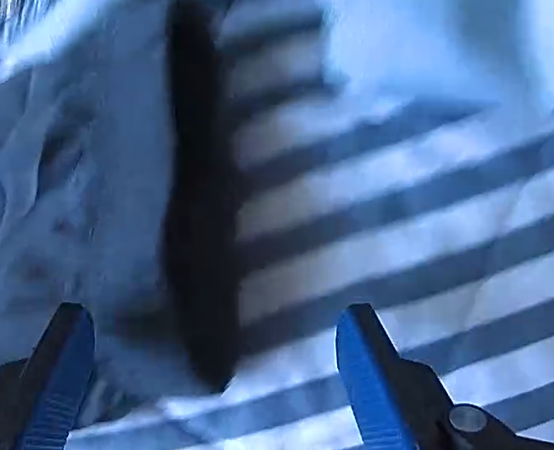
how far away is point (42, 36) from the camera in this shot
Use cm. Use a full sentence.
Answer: The distance between the lens and point (42, 36) is 15 cm.
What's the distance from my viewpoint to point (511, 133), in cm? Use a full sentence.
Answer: In this image, the depth of point (511, 133) is roughly 14 cm.
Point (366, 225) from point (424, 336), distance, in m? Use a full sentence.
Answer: The Euclidean distance from point (366, 225) to point (424, 336) measures 0.03 m.
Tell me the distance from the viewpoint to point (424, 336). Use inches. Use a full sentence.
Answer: From where the picture was taken, point (424, 336) is about 5 in away.
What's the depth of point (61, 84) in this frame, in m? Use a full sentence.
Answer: The estimated depth of point (61, 84) from the camera is 0.16 m.
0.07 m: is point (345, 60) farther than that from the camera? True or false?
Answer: true
